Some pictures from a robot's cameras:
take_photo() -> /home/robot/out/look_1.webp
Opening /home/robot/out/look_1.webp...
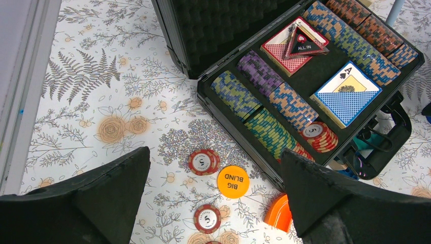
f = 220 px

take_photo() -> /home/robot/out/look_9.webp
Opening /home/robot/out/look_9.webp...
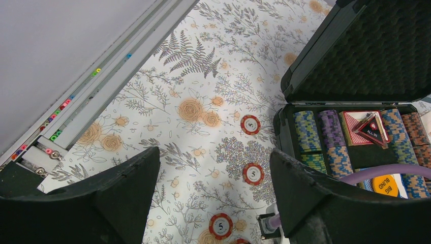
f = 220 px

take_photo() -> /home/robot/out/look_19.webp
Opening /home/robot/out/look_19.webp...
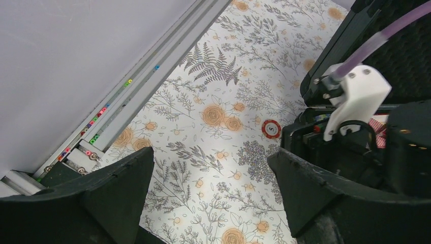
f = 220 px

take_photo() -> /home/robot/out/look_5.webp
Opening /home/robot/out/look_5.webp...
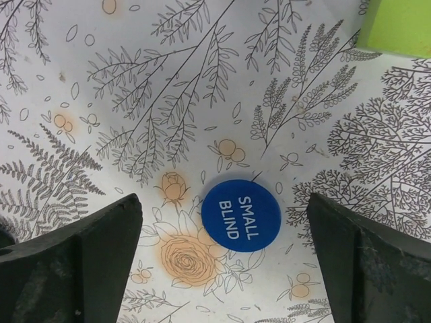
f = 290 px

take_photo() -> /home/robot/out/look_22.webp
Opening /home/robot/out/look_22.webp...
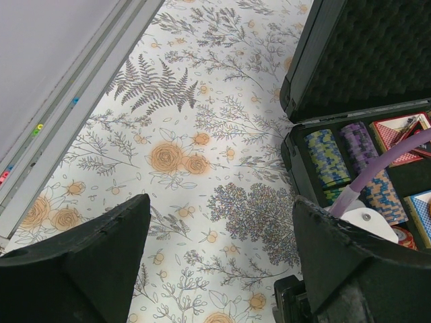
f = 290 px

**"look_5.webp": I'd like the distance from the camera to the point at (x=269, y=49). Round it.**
The camera is 6 inches from the point at (x=269, y=49).

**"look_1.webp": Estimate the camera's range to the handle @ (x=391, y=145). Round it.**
Around 13 inches.

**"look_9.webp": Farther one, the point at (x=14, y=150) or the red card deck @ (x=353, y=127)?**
The red card deck @ (x=353, y=127) is the more distant one.

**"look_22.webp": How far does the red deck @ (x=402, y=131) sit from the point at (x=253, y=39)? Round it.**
Around 11 inches, point to point.

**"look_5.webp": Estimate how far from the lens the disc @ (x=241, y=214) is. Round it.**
Somewhere near 7 inches.

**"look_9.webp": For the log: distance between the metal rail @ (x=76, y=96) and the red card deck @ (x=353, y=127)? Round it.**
It's about 20 inches.

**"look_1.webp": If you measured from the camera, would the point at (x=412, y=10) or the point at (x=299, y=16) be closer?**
I'd say the point at (x=299, y=16).

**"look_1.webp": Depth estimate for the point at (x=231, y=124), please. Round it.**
Close to 12 inches.

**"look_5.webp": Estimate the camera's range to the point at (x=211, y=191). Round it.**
Maybe 7 inches.

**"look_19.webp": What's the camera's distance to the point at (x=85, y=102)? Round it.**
About 16 inches.

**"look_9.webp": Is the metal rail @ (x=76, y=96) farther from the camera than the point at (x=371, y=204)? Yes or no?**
Yes.

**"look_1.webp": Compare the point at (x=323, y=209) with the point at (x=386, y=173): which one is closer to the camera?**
The point at (x=323, y=209) is nearer the lens.

